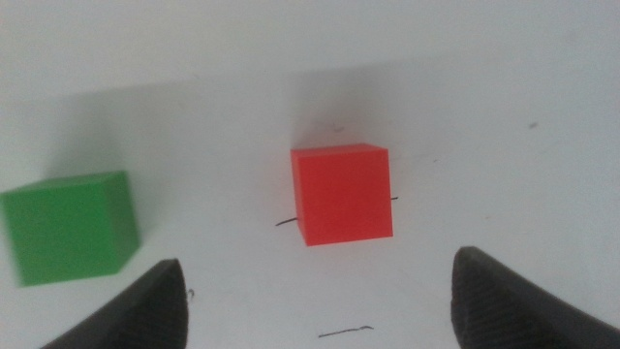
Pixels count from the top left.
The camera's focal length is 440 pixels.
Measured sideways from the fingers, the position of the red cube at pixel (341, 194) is 1.0 cm right.
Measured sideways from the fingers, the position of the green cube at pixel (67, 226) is 12.4 cm left.
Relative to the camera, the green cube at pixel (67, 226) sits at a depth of 21.6 cm.
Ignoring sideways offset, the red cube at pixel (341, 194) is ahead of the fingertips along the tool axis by 8.9 cm.
